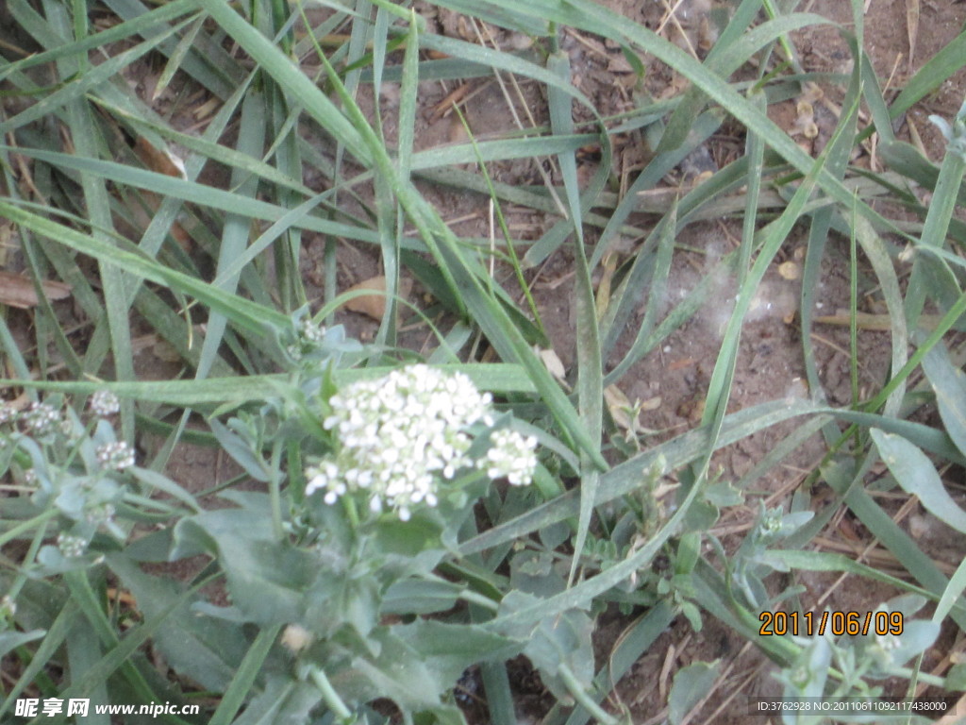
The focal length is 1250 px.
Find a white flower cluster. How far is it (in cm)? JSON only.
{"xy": [409, 440], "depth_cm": 27.3}
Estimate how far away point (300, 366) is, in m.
0.310
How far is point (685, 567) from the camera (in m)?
0.369
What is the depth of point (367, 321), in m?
0.418
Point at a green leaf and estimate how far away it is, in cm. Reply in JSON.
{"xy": [185, 629], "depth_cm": 34.2}
